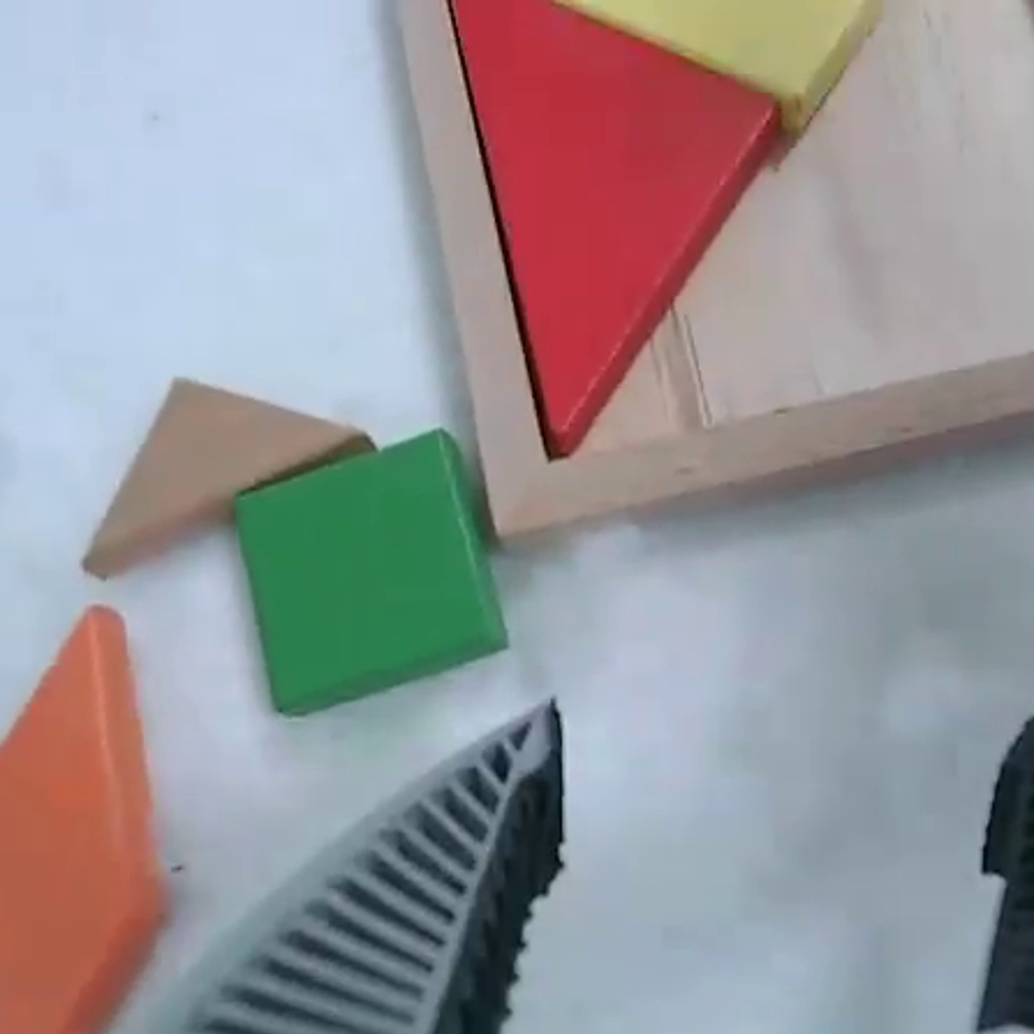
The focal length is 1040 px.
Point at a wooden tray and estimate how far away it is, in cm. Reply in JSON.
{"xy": [998, 248], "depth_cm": 16.1}
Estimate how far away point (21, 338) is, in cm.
18.0
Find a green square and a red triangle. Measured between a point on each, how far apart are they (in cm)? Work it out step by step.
Green square: pixel (364, 554), depth ≈ 15.2 cm
Red triangle: pixel (621, 149), depth ≈ 16.7 cm
Offset in the image plane ≈ 7.5 cm
Depth offset = 16.7 - 15.2 = 1.5 cm
Total distance = sqrt(offset in the image plane^2 + depth offset^2) = sqrt(7.5^2 + 1.5^2) = 7.6 cm
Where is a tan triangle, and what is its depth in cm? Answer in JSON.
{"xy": [216, 445], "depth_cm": 16.1}
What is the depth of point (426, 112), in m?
0.173
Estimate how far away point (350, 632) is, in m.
0.149
